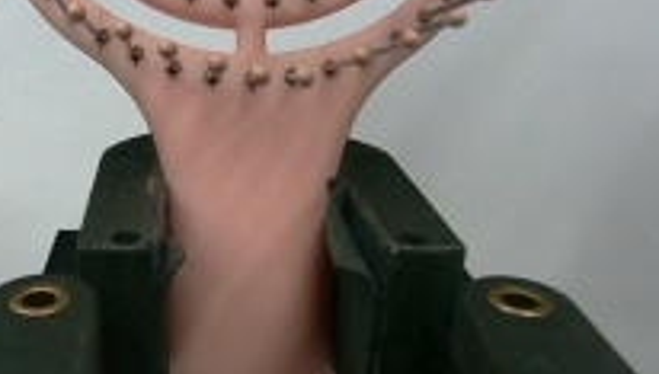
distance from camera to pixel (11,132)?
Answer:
Maybe 11.3 in.
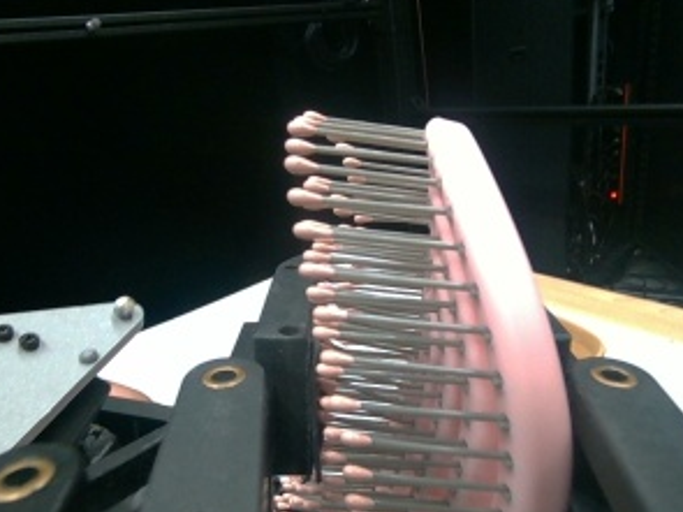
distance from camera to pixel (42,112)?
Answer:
Maybe 38.6 in.
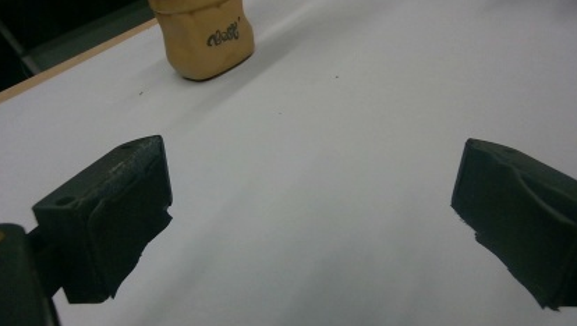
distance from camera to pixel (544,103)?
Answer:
Maybe 7.4 in.
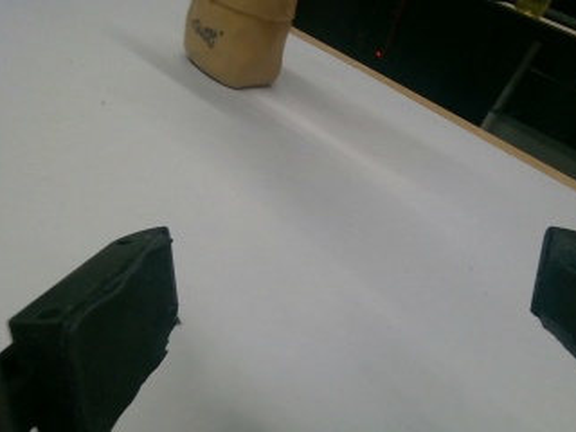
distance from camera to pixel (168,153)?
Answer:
Maybe 9.1 in.
